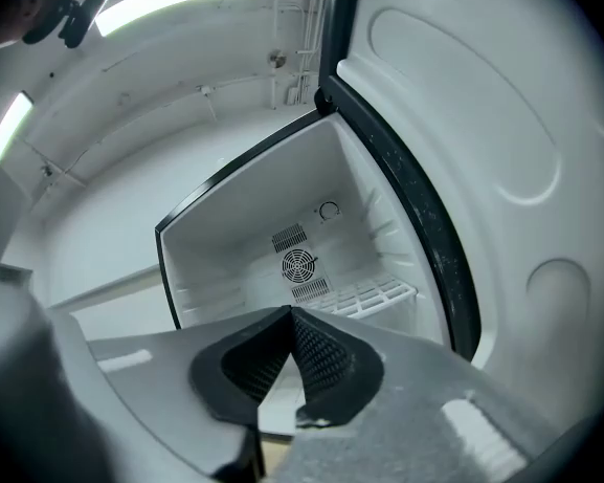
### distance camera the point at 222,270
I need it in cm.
It's roughly 36.6 cm from the lens.

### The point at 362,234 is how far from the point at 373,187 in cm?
It's about 18.7 cm.

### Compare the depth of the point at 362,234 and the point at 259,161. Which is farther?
Looks like the point at 362,234.

